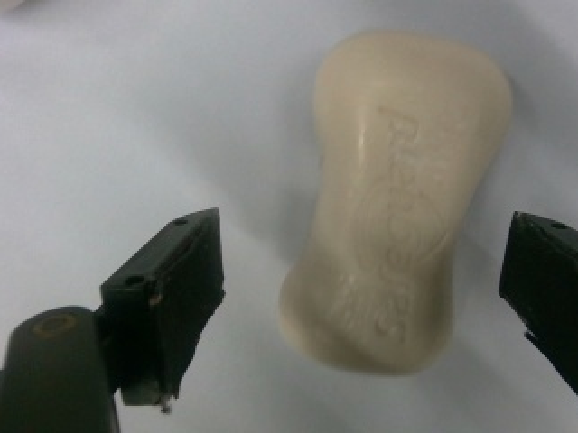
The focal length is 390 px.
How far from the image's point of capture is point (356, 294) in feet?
0.324

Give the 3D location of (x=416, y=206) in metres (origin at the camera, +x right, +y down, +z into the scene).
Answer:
(0.031, -0.002, 0.093)

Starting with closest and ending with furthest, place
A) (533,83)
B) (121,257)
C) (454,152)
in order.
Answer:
(454,152) → (533,83) → (121,257)

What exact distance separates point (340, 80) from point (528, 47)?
64mm

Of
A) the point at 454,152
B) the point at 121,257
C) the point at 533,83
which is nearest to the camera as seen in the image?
the point at 454,152

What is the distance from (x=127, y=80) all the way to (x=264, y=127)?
4.5 centimetres

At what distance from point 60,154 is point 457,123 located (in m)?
0.121

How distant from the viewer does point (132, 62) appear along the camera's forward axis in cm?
12.4

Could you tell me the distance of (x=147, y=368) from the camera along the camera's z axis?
0.230 feet

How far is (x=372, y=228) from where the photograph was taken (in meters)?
0.095

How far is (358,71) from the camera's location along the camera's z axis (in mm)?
94

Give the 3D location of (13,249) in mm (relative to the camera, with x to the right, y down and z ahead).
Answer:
(-93, 11, 141)

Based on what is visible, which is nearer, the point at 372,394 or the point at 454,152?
the point at 454,152

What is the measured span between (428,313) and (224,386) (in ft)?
0.276

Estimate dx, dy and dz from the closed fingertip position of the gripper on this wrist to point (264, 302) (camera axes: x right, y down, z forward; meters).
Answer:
(-0.027, 0.021, 0.026)

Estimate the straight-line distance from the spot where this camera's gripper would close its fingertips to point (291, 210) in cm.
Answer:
2.7

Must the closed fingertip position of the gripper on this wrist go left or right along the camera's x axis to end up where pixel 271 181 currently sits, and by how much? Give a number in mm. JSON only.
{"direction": "left", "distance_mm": 24}

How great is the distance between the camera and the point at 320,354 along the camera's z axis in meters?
0.108

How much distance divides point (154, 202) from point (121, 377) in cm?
7.2

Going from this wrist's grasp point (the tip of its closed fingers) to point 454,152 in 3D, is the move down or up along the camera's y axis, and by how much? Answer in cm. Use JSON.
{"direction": "up", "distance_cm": 2.4}

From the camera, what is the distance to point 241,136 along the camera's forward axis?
0.412 ft

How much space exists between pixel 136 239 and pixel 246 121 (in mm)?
54

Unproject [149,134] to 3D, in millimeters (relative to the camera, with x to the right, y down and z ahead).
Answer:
(-44, -26, 128)

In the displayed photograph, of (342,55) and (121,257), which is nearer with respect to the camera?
(342,55)

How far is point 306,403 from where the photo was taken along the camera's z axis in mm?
144

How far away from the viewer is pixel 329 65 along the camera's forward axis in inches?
4.00
